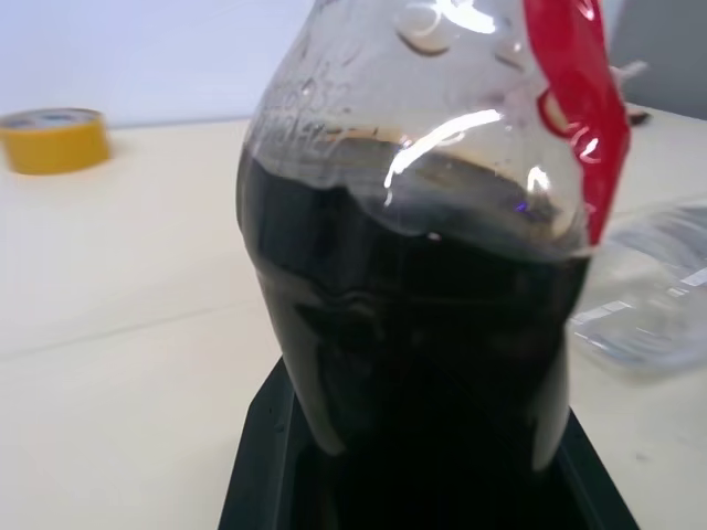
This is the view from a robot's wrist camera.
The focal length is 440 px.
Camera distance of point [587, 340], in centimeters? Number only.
21.3
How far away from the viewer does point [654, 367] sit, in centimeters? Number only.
20.1
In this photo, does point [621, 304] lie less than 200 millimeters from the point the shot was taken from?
No
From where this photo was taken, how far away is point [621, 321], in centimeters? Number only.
22.7
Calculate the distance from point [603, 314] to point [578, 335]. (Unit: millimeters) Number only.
28
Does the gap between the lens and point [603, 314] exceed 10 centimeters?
Yes
